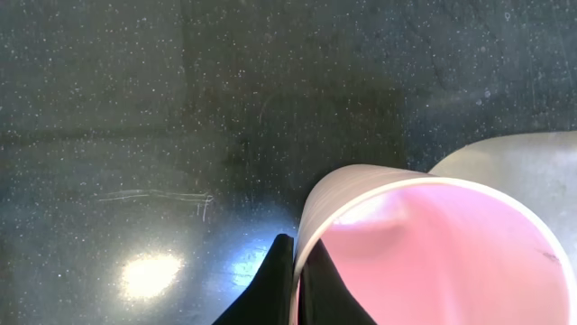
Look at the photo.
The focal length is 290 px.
Q1. Where along the depth axis is the surface at 456,27, counting from the camera? Tell me briefly.
A1. About 163 mm from the camera.

Q2. How far into the scene is the surface at 273,46, counting from the camera? Tell me briefly.
A2. Maybe 148 mm.

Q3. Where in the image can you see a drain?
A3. I don't see the drain anywhere in the frame.

Q4. From the camera, how far is the pink cup located at 433,253? Use a full sentence.
A4. The camera is 136 mm from the pink cup located at 433,253.

